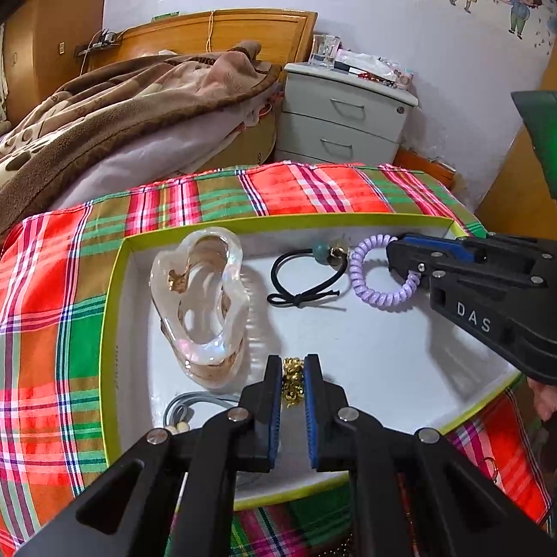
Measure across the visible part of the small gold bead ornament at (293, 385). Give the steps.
Physical size ≈ 2.5 cm
Opposite edges: (293, 357), (293, 406)
Size in the image = 406 - 357 = 49 px
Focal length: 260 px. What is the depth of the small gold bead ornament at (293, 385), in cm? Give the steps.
Distance from the camera = focal length · physical size / size in the image = 260 · 2.5 / 49 = 13.3 cm
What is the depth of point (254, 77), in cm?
55.7
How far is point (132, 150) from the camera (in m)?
0.326
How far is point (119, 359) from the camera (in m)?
0.111
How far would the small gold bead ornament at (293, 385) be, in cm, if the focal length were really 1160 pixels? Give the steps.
Distance from the camera = focal length · physical size / size in the image = 1160 · 2.5 / 49 = 59.2 cm
